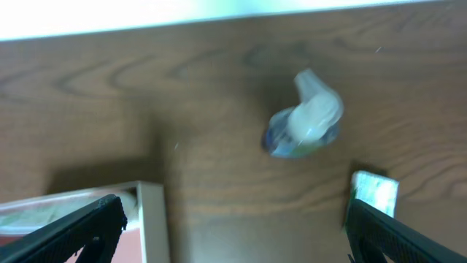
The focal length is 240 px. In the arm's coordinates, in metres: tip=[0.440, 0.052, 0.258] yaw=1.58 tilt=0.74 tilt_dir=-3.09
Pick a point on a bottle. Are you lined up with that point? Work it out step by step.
Bottle: pixel (303, 128)
Where the gripper would land if it went straight down: (238, 209)
Offset right in the picture ≈ 0.071 m
Offset up in the picture ≈ 0.082 m
Picture right, in the arm's axes = (cos(yaw), sin(yaw)) = (cos(1.58), sin(1.58)) = (-0.009, 1.000)
Picture up, in the arm's axes = (-sin(yaw), cos(yaw)) = (-1.000, -0.009)
Move = offset right × picture right + offset up × picture up = 0.071 × (-0.009, 1.000) + 0.082 × (-1.000, -0.009) = (-0.083, 0.070) m
Goal = tip + move = (0.440, 0.052) + (-0.083, 0.070) = (0.357, 0.122) m
Distance to move = √((-0.083)² + 0.070²) = 0.109 m
Lined up (within 0.02 m)? 0.109 ≥ 0.02, so no
